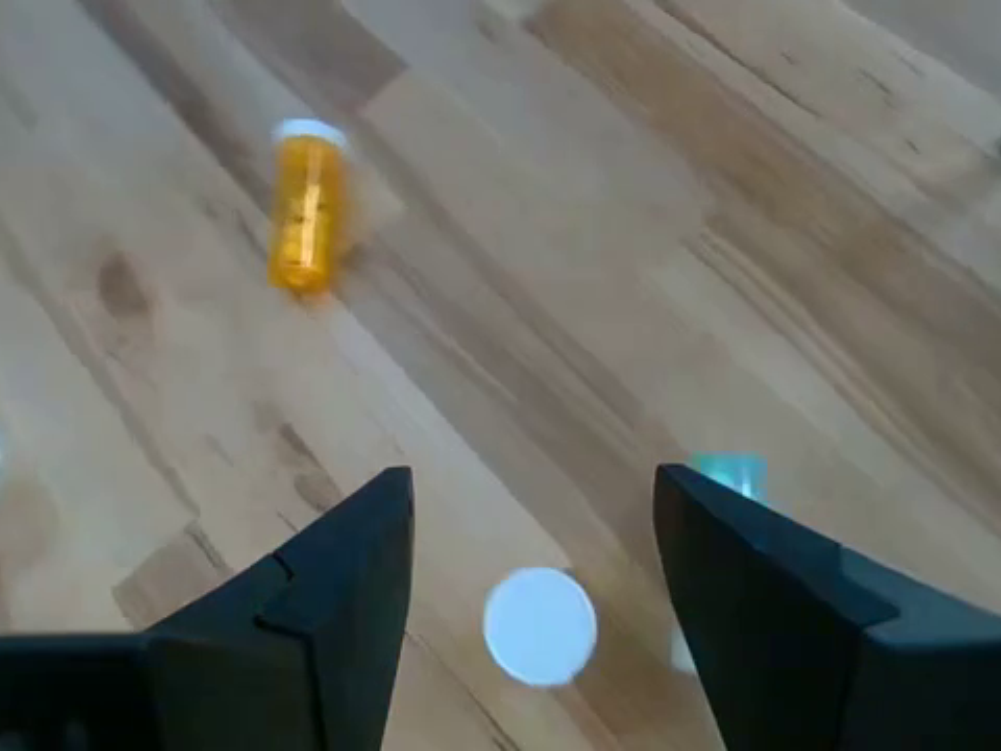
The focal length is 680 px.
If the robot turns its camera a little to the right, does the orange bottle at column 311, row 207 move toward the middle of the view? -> no
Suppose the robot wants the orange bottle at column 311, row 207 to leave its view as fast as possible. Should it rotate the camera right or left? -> right
